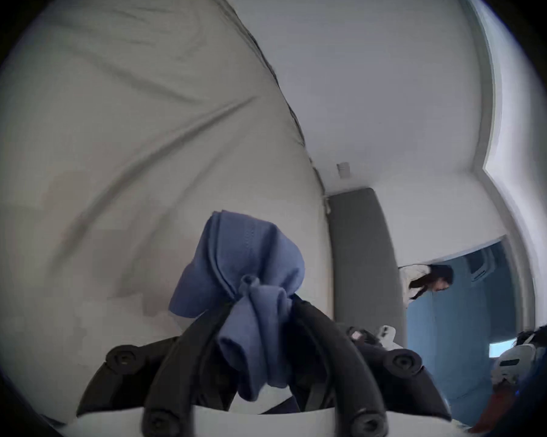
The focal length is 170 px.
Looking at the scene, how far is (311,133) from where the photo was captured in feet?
3.964

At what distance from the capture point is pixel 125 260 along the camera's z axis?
0.123m

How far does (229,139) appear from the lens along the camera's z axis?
12.96 inches

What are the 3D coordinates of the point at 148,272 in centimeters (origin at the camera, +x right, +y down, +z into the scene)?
(-13.0, 5.7, 14.3)

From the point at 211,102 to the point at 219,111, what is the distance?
0.027 m

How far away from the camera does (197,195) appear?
0.756 feet

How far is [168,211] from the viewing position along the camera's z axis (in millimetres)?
182

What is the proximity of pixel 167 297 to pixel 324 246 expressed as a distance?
1052mm

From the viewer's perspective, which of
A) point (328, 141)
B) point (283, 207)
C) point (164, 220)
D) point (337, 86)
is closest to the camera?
point (164, 220)

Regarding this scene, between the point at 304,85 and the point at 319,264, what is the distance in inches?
44.61

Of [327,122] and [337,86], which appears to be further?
[327,122]

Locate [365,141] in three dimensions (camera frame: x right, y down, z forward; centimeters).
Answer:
(73.4, -61.7, 117.2)

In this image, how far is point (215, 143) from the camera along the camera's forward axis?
286 millimetres

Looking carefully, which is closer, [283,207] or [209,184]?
[209,184]

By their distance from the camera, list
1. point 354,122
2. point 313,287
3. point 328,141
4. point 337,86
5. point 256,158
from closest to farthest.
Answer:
point 256,158 → point 313,287 → point 337,86 → point 354,122 → point 328,141

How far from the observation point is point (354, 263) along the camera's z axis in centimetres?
114.4

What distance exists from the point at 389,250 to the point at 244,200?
1189 millimetres

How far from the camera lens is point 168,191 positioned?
0.185 meters

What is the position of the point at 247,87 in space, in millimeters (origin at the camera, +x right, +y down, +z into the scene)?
(-83, -437, 463)

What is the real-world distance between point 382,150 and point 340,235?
32.14 inches

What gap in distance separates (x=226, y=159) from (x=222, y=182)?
0.183ft

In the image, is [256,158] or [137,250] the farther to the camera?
[256,158]

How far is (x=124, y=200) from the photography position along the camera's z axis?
13.0 cm
